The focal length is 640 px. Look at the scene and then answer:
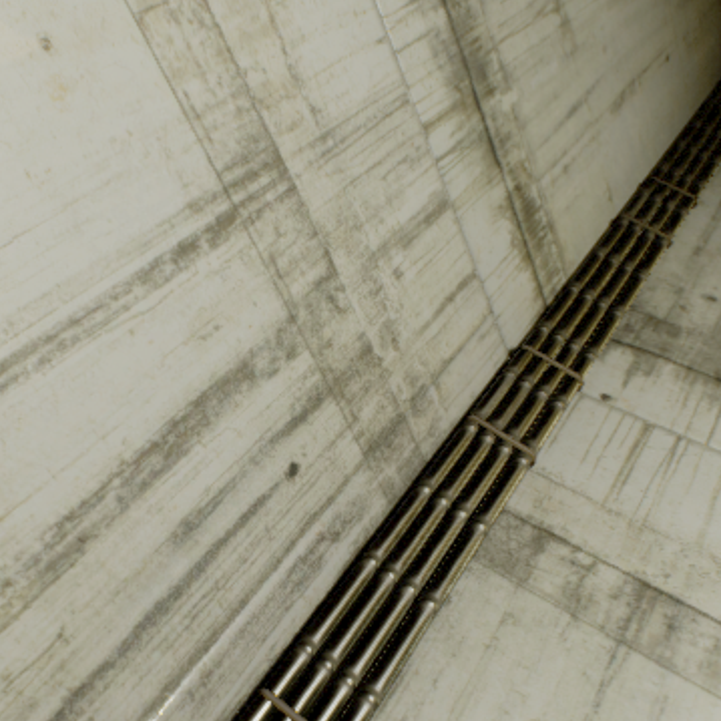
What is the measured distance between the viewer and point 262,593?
1.96m

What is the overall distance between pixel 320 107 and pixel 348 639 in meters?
1.83

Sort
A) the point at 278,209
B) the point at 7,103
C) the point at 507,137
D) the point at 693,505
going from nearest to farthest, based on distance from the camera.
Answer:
the point at 7,103
the point at 278,209
the point at 693,505
the point at 507,137

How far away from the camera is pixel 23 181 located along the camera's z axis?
157cm

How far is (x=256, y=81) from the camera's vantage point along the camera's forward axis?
219 cm

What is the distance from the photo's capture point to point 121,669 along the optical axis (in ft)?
5.19

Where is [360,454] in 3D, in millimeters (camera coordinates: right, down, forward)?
(-8, 361, 2376)

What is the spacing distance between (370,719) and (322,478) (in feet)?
2.62

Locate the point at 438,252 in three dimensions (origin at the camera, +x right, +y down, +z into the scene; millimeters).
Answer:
(311, -432, 2858)

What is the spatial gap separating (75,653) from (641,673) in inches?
70.7

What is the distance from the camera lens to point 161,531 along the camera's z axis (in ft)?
5.67

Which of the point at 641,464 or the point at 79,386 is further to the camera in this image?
the point at 641,464

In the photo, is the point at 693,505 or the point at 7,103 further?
the point at 693,505

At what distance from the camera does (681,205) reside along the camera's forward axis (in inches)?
172

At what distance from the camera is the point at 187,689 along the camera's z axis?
1722 mm

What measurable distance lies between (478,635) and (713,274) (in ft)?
8.94

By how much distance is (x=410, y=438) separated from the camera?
2605 mm

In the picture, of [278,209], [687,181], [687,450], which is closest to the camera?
[278,209]

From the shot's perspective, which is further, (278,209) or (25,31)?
(278,209)

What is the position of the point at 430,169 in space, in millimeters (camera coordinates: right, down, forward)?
(271, -764, 2865)

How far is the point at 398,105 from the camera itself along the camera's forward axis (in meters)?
2.74

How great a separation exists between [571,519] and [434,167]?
1.54m

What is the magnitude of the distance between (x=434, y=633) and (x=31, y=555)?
1.35m
